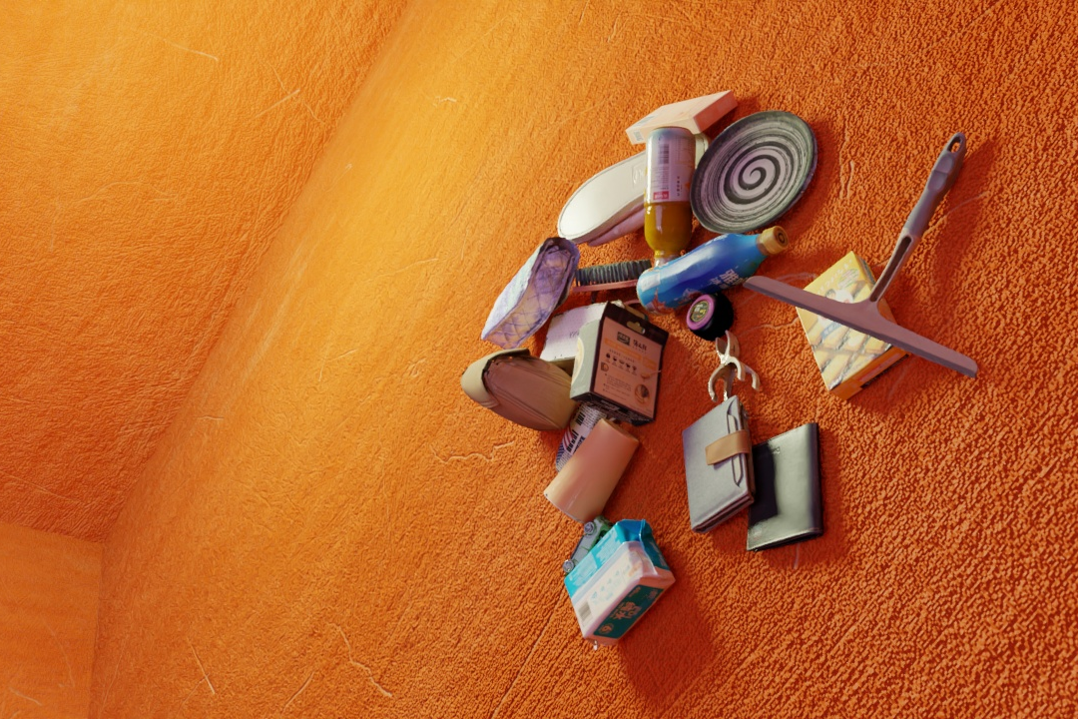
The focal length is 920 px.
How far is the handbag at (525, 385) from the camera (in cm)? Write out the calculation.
Edge pixels: (468, 366), (570, 420)
Actual size across the view ≈ 16.1 cm
Size in pixels = sqrt((570 - 468)^2 + (420 - 366)^2) = 115 px
Depth = focal length * actual size / size in pixels = 920 * 16.1 / 115 = 128.8 cm
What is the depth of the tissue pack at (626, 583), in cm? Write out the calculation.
Edge pixels: (655, 541), (577, 622)
Actual size across the view ≈ 13.1 cm
Size in pixels = sqrt((655 - 577)^2 + (622 - 541)^2) = 112 px
Depth = focal length * actual size / size in pixels = 920 * 13.1 / 112 = 107.6 cm
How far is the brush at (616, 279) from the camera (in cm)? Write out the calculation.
Edge pixels: (573, 277), (650, 267)
Actual size across the view ≈ 10.9 cm
Size in pixels = sqrt((650 - 573)^2 + (277 - 267)^2) = 78 px
Depth = focal length * actual size / size in pixels = 920 * 10.9 / 78 = 128.6 cm
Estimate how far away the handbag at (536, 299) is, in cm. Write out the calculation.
Edge pixels: (575, 244), (493, 343)
Actual size across the view ≈ 19.6 cm
Size in pixels = sqrt((575 - 493)^2 + (343 - 244)^2) = 129 px
Depth = focal length * actual size / size in pixels = 920 * 19.6 / 129 = 139.8 cm
